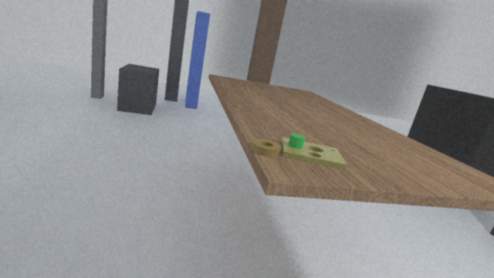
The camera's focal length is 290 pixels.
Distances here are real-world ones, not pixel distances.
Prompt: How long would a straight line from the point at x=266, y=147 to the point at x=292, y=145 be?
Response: 0.085 m

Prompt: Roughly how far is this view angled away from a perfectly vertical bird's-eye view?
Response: 72 degrees

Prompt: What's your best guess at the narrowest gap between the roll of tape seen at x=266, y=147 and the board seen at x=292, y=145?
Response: 0.008 m

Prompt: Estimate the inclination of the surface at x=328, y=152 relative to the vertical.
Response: 90 degrees

